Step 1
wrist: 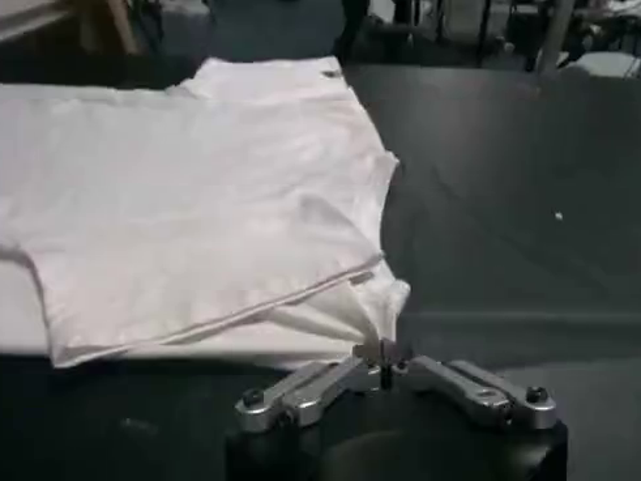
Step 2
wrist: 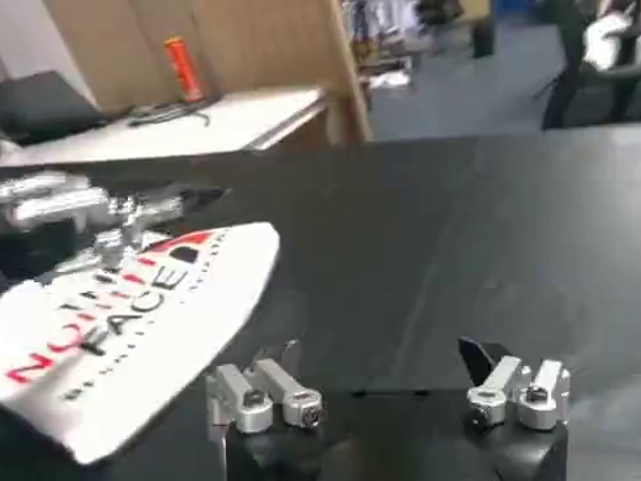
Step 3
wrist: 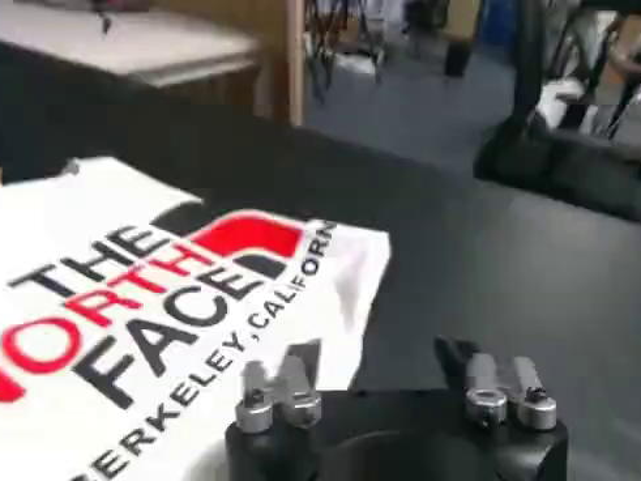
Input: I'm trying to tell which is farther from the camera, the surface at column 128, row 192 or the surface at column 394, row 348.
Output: The surface at column 128, row 192
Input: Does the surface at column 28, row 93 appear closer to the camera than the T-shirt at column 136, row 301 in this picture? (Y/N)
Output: N
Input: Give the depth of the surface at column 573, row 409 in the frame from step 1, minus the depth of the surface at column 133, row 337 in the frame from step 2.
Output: -18.3 cm
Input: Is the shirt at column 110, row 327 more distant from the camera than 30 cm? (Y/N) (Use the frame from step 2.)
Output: Y
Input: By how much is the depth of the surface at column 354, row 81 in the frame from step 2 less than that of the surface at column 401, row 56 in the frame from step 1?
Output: 29.7 cm
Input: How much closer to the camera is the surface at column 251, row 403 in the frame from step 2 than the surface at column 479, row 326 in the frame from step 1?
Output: 10.0 cm
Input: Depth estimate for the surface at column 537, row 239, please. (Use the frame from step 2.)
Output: 36.0 cm
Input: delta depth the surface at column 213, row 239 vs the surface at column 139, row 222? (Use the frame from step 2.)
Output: 23.8 cm
